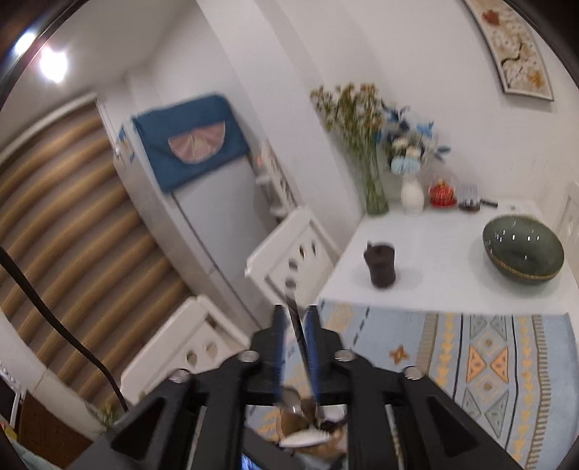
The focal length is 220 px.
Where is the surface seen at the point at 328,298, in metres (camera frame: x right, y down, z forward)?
(0.102, 0.118, 0.590)

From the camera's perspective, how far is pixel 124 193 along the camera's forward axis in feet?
3.702

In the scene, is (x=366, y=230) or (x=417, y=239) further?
(x=366, y=230)

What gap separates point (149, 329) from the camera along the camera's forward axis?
4.081 ft

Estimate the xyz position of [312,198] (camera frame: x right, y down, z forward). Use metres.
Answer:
(0.090, -0.230, 0.878)

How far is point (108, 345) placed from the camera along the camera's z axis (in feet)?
3.323

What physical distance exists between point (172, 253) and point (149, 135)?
69.7 cm

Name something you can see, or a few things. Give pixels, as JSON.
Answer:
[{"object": "utensil", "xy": [297, 332]}]

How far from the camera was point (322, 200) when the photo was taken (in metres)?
0.859

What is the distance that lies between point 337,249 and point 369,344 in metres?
0.455

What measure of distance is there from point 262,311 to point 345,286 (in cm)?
73.9

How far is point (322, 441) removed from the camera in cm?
18.2

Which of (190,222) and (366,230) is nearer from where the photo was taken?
(366,230)

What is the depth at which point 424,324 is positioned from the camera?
0.394 meters

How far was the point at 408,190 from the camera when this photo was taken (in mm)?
712

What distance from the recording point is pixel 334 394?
0.211ft

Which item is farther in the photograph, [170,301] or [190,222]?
[170,301]

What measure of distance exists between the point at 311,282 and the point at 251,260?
227mm
